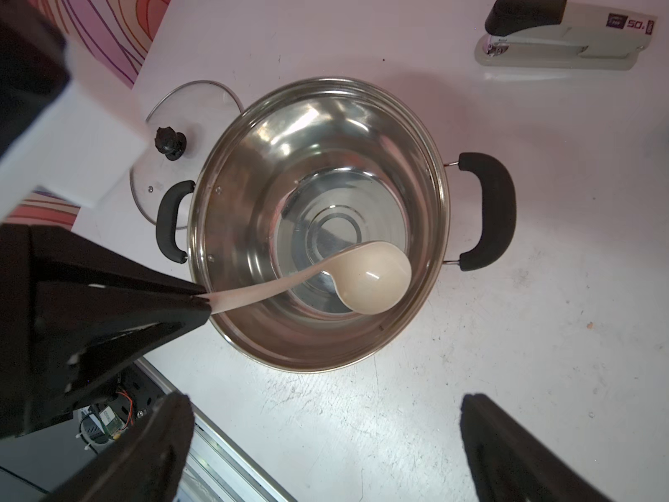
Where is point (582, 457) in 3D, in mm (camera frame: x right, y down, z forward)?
(233, 181, 267)

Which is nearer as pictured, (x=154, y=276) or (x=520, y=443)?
(x=520, y=443)

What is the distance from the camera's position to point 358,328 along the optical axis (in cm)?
28.3

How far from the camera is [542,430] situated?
279mm

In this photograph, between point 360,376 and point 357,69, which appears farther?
point 357,69

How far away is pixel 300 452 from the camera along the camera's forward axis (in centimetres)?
34.9

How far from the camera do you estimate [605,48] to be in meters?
0.288

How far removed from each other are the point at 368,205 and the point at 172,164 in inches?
14.11

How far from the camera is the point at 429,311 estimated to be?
326mm

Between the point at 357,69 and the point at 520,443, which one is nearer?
the point at 520,443

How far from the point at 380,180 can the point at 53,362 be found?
321 millimetres

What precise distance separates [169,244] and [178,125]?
289mm

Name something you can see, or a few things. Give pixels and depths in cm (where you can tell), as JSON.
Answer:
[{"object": "glass lid", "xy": [169, 140]}, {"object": "pot", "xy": [248, 152], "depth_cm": 33.3}, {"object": "stapler", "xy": [564, 38], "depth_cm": 29.1}]

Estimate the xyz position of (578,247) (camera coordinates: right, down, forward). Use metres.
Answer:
(0.250, -0.003, 0.292)

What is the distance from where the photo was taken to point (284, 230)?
1.303 feet

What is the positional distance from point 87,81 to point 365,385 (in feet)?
1.122

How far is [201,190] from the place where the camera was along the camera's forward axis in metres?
0.314

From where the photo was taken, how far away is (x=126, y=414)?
0.428m
